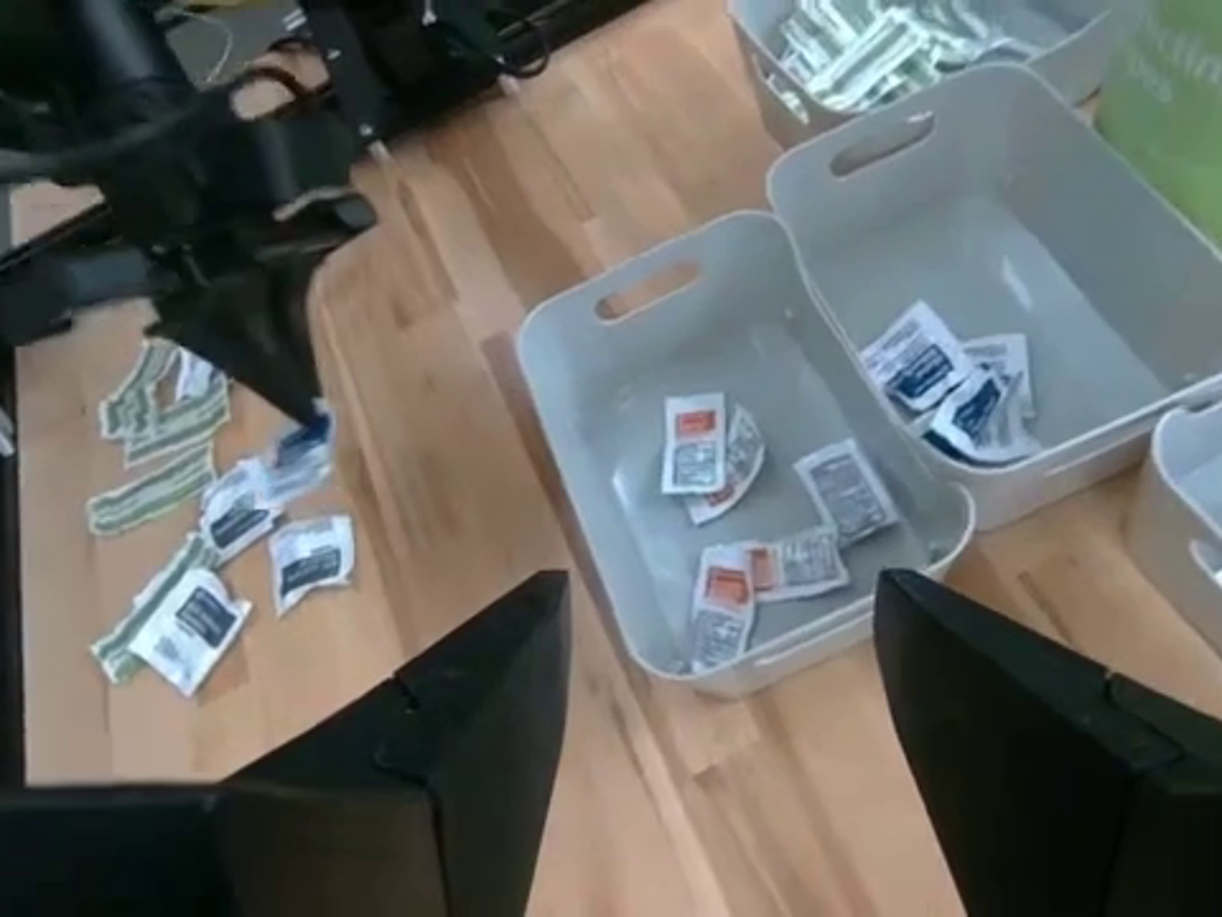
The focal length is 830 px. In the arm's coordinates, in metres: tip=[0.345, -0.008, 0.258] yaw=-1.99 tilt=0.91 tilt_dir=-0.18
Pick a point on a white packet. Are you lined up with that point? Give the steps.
White packet: pixel (696, 416)
Spot straight below the gripper: (877, 818)
Error right in the picture ≈ -0.067 m
Error up in the picture ≈ 0.195 m
Picture right, in the arm's axes = (cos(yaw), sin(yaw)) = (cos(-1.99), sin(-1.99)) = (-0.407, -0.913)
Picture up, in the arm's axes = (-sin(yaw), cos(yaw)) = (0.913, -0.407)
Move = error right × picture right + error up × picture up = -0.067 × (-0.407, -0.913) + 0.195 × (0.913, -0.407) = (0.205, -0.018) m
Goal = tip + move = (0.345, -0.008) + (0.205, -0.018) = (0.550, -0.026) m
Distance to move = √(0.205² + (-0.018)²) = 0.206 m
Lined up (within 0.02 m)? 0.206 ≥ 0.02, so no
